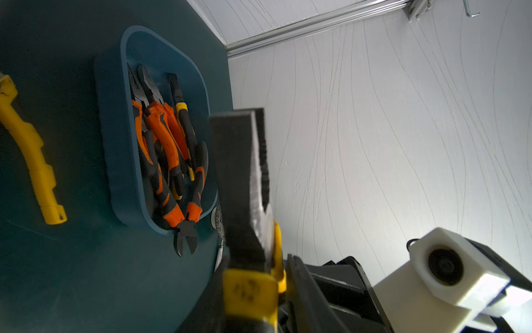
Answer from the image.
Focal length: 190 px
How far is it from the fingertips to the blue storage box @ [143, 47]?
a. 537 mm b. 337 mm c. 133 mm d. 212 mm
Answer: b
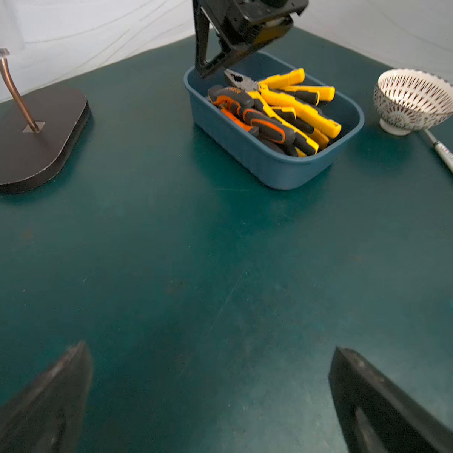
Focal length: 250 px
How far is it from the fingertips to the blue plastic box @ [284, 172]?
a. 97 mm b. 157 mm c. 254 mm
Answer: c
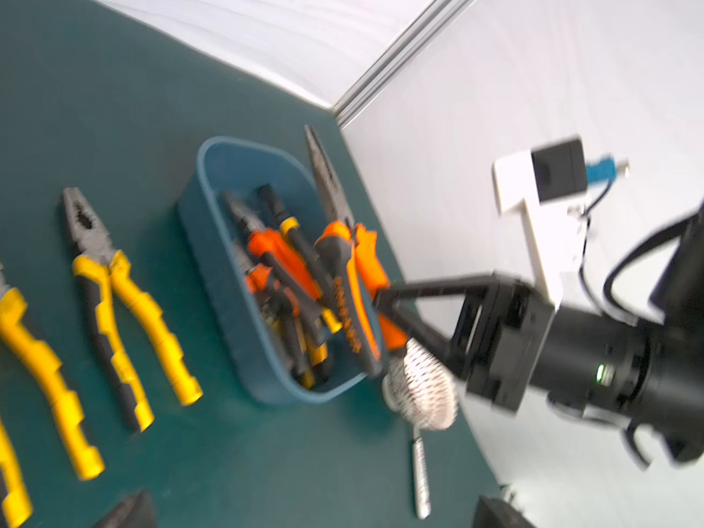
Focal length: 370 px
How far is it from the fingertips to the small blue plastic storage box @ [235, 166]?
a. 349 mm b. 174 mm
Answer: a
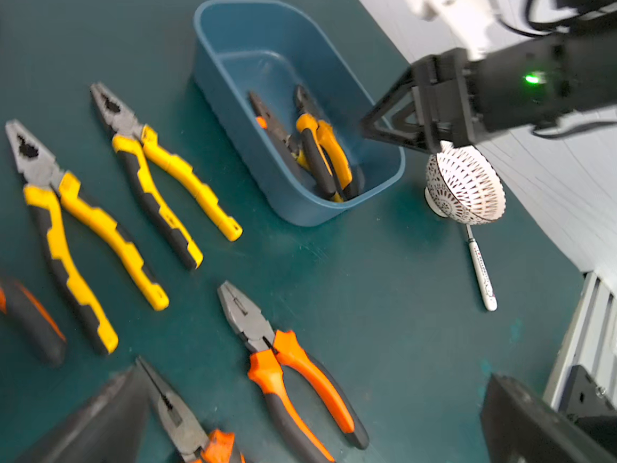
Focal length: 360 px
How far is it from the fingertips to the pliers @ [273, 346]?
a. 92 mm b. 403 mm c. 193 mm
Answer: c
